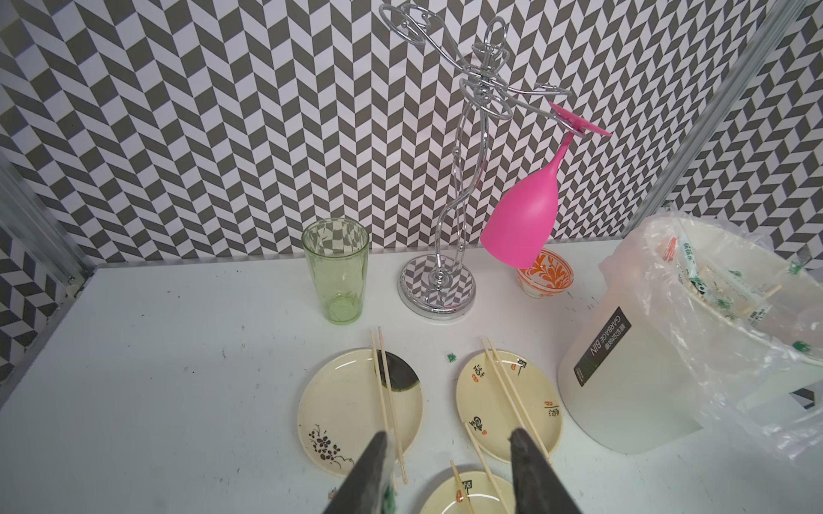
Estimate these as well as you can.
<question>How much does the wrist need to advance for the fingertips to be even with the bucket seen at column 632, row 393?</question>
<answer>approx. 0.169m</answer>
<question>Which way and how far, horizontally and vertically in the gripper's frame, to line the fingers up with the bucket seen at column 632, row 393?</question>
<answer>right 0.219m, down 0.166m</answer>
